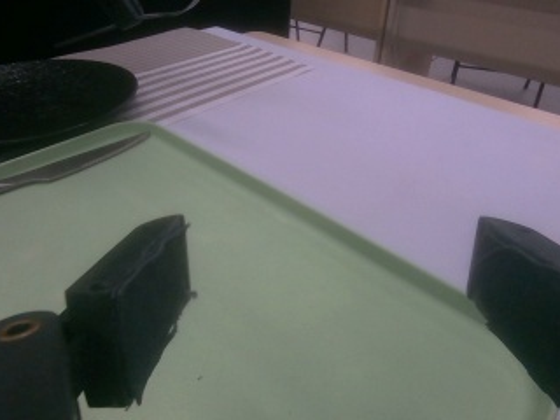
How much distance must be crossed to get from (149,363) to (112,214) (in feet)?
0.73

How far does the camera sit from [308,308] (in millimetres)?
214

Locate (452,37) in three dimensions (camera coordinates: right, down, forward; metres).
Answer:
(0.578, -0.578, 1.245)

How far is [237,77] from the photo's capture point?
0.48 m

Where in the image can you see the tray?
(273, 296)

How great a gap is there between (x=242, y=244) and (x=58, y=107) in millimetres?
275

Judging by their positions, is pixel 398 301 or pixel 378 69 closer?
pixel 398 301

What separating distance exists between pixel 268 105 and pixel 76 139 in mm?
190

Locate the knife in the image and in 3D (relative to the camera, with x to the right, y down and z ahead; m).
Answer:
(35, 175), at (-0.193, -0.027, 0.306)

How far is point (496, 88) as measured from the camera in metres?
1.86

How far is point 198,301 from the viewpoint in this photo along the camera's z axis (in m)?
0.22

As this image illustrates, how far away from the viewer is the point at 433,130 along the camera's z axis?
1.251 feet

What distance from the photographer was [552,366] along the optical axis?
69 millimetres

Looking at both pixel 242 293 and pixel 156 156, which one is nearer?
pixel 242 293

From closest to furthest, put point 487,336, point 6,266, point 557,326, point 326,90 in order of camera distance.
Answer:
point 557,326
point 487,336
point 6,266
point 326,90

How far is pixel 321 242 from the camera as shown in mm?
253

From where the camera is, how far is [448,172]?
32.4 cm

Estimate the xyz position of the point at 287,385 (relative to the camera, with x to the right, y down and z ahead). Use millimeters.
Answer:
(4, 84, 181)

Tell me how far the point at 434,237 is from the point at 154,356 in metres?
0.23
